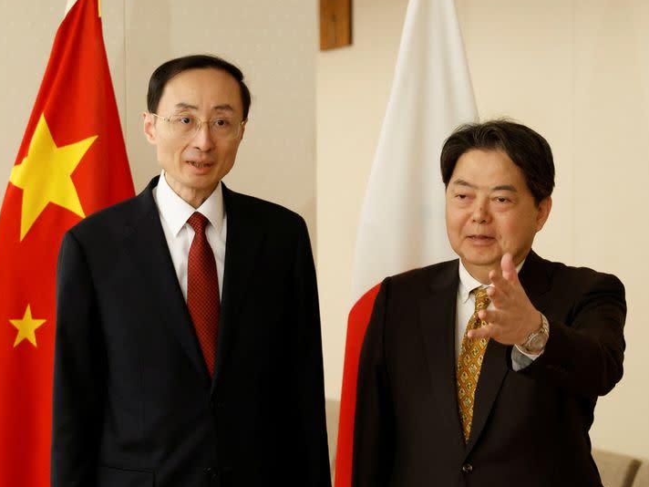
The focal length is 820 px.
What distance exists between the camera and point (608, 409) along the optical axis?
352cm

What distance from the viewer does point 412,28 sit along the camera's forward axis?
8.80ft

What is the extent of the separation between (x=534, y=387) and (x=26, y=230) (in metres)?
1.63

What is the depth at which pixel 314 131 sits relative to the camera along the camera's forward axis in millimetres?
3170

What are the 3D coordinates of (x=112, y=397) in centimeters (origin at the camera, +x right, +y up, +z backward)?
(-47, -34, -182)

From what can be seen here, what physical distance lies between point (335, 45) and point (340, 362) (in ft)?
6.03

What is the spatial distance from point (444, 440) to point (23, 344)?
1431 mm

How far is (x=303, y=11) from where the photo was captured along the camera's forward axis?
315cm

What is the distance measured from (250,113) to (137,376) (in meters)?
1.50

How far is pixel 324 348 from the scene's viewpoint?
487 cm

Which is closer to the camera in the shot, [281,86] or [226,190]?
[226,190]

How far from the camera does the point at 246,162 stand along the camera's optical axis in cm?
309

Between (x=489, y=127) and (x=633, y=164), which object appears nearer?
(x=489, y=127)

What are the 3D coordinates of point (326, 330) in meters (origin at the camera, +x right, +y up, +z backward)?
(0.01, -0.51, -4.84)

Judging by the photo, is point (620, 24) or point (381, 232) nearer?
point (381, 232)

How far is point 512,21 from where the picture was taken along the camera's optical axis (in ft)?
12.6

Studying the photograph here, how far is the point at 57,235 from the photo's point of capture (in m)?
2.60

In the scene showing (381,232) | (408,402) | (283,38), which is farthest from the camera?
(283,38)

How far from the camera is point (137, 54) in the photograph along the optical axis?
2.97 meters

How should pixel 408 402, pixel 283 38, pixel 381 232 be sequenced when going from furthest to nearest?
1. pixel 283 38
2. pixel 381 232
3. pixel 408 402

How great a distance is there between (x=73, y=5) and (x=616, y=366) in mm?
2012

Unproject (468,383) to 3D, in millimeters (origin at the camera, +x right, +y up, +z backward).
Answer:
(320, -312, -1837)

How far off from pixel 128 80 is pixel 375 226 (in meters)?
1.07
